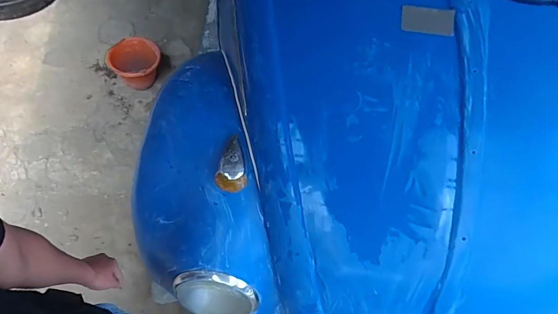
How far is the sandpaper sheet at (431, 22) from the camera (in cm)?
78.3
